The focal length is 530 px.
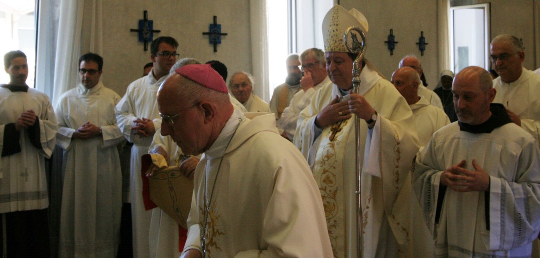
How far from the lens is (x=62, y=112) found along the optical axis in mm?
5644

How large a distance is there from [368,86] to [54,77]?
397 cm

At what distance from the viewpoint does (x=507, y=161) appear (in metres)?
2.91

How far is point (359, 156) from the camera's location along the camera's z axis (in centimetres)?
333

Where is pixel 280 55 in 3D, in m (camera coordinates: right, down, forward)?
(0.17, -1.23, 8.86)

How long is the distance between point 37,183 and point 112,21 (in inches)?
93.8

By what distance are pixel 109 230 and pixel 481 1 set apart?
10188 mm

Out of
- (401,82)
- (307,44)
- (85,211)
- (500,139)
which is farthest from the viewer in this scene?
(307,44)

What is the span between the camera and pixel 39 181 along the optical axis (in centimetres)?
510

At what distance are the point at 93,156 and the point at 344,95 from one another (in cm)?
295

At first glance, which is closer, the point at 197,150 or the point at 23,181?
the point at 197,150

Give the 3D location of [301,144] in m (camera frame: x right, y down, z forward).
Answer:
(0.24, 0.12, 4.04)

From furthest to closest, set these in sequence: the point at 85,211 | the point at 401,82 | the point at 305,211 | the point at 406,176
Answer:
the point at 85,211
the point at 401,82
the point at 406,176
the point at 305,211

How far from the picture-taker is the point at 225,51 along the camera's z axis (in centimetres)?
769

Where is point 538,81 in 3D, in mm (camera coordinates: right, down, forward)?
(2184, -385, 4273)

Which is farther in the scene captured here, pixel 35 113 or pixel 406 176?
pixel 35 113

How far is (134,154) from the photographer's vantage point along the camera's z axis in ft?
16.9

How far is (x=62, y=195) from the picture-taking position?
565cm

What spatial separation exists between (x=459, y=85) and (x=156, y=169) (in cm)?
211

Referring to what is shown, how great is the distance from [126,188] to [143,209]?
1037 millimetres

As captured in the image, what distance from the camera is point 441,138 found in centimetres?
321

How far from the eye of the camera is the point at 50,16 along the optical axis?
20.5ft

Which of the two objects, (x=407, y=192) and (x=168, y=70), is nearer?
(x=407, y=192)
